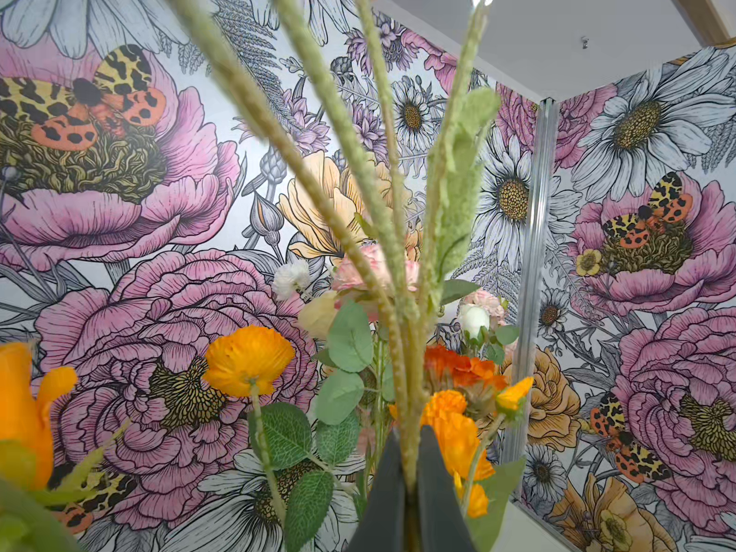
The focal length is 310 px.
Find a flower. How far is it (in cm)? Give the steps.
Position in the image: (132, 335)
Endpoints: (93, 287), (241, 449)
Size in the image = sqrt((241 - 93)^2 + (449 - 287)^2) = 219 px
True size: about 28.7 cm
Depth = focal length * true size / size in the image = 310 * 28.7 / 219 = 40.6 cm
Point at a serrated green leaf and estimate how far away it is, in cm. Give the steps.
Position in the image: (312, 491)
Endpoints: (287, 507), (323, 520)
Size in the image = sqrt((323 - 287)^2 + (520 - 507)^2) = 38 px
True size: about 2.2 cm
Depth = focal length * true size / size in the image = 310 * 2.2 / 38 = 17.9 cm
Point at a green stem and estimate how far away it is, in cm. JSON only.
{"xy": [498, 421], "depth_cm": 18.2}
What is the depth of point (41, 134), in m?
0.356
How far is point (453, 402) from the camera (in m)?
0.206
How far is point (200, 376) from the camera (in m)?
0.450
